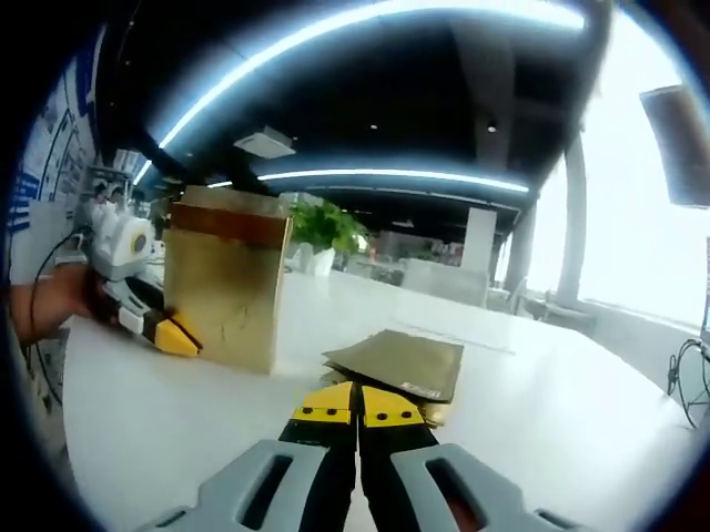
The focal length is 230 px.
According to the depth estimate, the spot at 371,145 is 3.57 metres from the camera.
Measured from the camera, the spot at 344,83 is 2.13 metres away.
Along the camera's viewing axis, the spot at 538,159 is 2.61 metres out.
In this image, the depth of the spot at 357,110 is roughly 2.66 metres.
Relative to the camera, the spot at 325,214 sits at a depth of 0.90 metres.
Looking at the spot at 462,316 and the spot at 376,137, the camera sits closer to the spot at 462,316.
